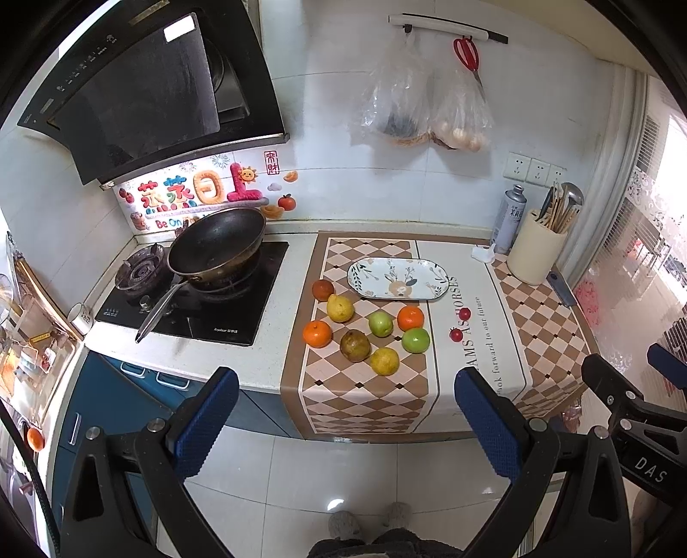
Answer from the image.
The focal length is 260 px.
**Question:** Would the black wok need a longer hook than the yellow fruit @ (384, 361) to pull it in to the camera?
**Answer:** Yes.

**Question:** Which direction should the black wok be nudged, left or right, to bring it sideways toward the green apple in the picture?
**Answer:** Right.

